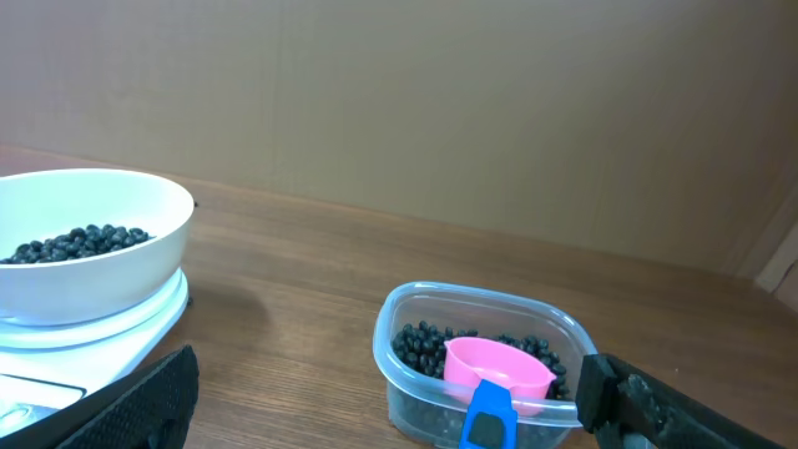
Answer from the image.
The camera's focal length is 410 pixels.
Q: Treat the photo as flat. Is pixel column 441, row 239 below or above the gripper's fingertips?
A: Above.
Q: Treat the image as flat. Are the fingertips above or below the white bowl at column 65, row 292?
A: Below.
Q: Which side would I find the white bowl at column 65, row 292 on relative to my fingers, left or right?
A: Left.
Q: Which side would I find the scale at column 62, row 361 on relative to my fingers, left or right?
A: Left.
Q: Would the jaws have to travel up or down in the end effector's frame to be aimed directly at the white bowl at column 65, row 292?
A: Down.
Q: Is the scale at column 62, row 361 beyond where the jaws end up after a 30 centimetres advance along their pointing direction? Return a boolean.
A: False
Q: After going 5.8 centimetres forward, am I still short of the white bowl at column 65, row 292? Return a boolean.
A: True
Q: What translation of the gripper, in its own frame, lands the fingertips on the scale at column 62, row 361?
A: 22.8 centimetres left / 12.8 centimetres down / 13.7 centimetres forward.
